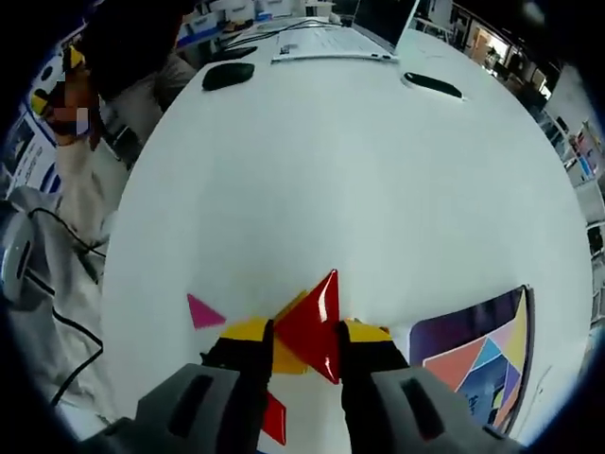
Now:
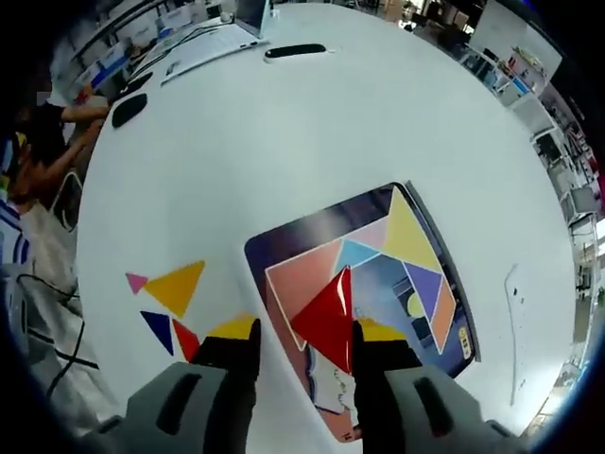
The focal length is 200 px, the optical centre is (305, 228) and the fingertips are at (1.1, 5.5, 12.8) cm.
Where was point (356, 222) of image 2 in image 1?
[497, 322]
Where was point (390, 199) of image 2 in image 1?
[519, 301]
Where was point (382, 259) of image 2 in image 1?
[499, 359]
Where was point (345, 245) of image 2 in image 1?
[486, 343]
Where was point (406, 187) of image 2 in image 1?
[528, 291]
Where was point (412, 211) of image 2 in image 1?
[526, 315]
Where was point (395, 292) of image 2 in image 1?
[494, 388]
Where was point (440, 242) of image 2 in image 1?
[530, 346]
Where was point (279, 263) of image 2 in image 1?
[436, 355]
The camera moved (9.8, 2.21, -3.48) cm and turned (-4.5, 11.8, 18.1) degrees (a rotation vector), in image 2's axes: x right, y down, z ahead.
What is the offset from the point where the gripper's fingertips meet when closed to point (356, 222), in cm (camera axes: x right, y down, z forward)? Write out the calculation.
Same point in image 1: (497, 322)
Lens distortion: too large to triangulate
Depth by eye ≈ 15.1 cm
Right of the camera = (x - centre x) * depth / focal length = (356 - 305) * 15.1 / 200 = 3.9 cm
Down from the camera = (y - centre y) * depth / focal length = (222 - 228) * 15.1 / 200 = -0.5 cm
From the fingertips = (right, down, depth) - fingertips = (3.9, -0.5, 15.1) - (1.1, 5.5, 12.8) = (2.8, -6.0, 2.3) cm
Would the fingertips close on that exact spot? no
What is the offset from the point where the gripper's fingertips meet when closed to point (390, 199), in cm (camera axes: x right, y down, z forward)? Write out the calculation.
Same point in image 1: (519, 301)
Lens distortion: too large to triangulate
Depth by eye ≈ 15.9 cm
Right of the camera ≈ 7.3 cm
Down from the camera ≈ -2.5 cm
From the fingertips = (right, down, depth) - fingertips = (7.3, -2.5, 15.9) - (1.1, 5.5, 12.8) = (6.2, -8.0, 3.1) cm
Would the fingertips close on that exact spot? no
